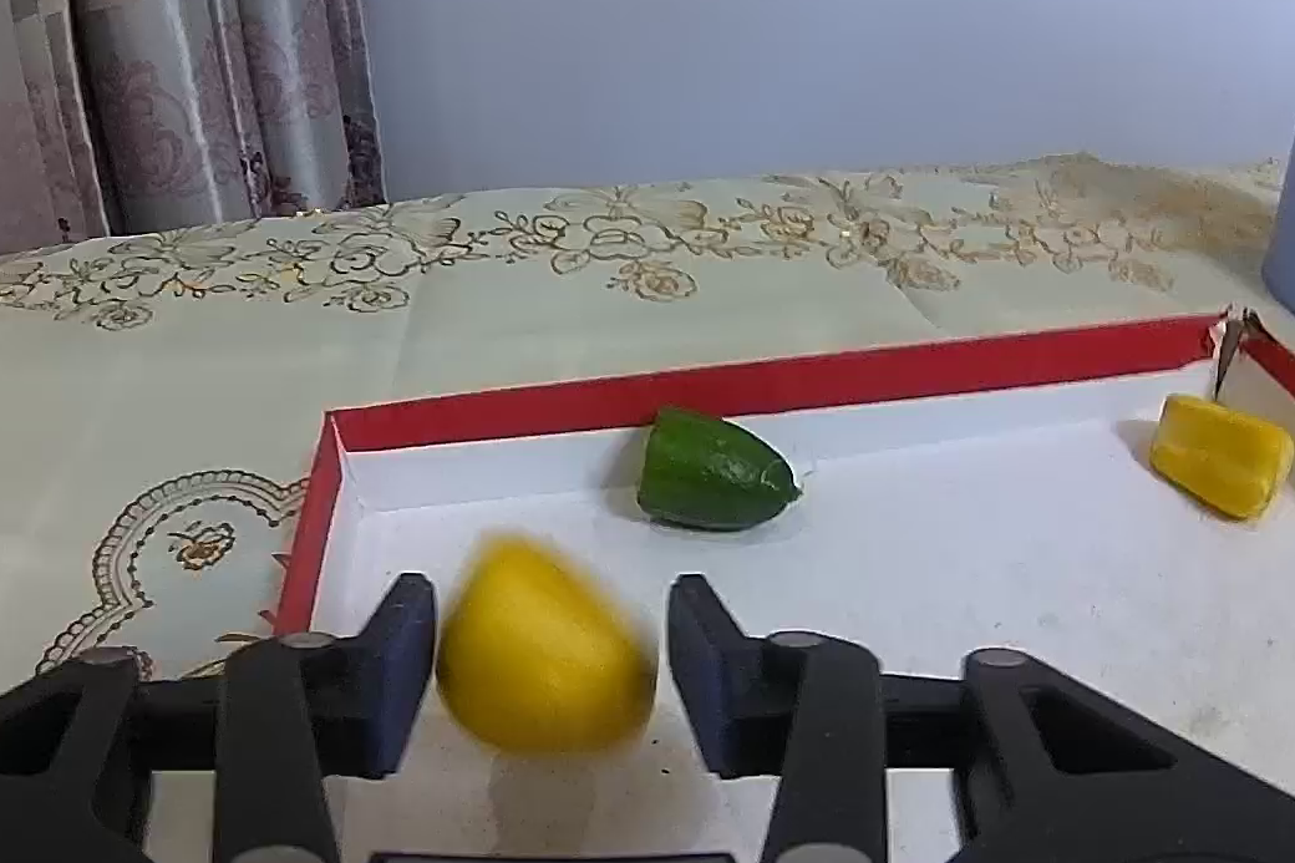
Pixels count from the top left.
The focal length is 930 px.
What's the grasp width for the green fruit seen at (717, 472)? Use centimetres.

roughly 3.0 cm

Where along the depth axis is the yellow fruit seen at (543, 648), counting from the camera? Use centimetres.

roughly 13.0 cm

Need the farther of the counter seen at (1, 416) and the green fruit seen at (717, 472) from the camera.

the counter

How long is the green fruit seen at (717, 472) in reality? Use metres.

roughly 0.044 m

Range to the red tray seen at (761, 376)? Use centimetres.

roughly 27.2 cm

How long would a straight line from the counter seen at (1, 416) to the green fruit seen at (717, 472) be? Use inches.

roughly 11.1 in

